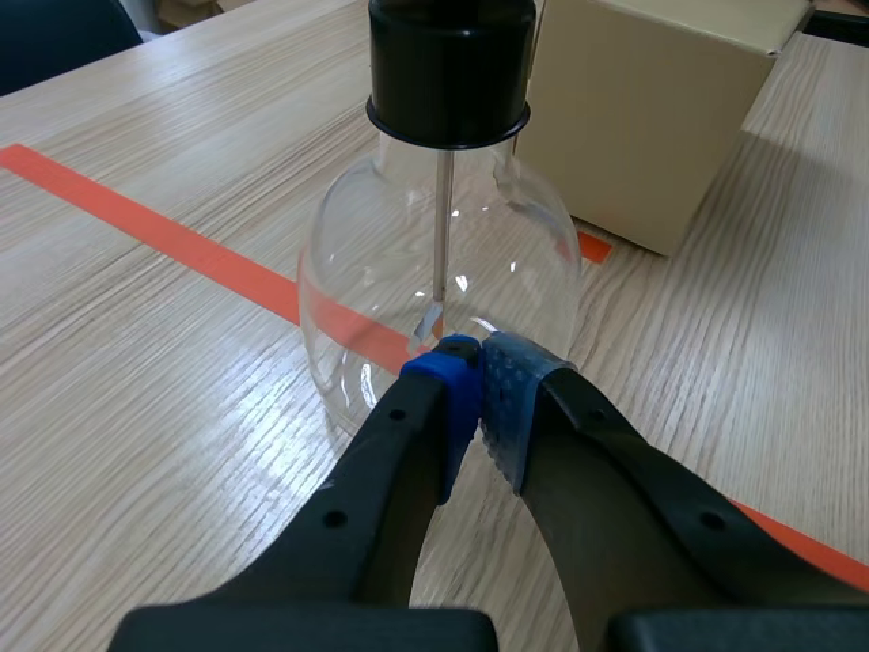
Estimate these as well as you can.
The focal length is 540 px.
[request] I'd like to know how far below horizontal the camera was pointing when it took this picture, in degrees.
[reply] 49
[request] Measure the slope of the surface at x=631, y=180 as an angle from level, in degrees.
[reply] 89
